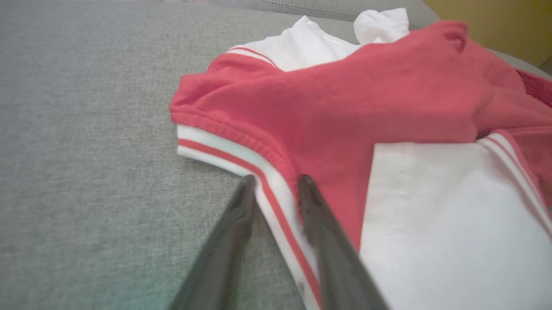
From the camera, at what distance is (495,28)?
48.2cm

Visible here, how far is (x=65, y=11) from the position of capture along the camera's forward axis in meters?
0.17

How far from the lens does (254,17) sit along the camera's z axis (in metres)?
0.23

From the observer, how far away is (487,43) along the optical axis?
0.51m

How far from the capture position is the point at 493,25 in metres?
0.48
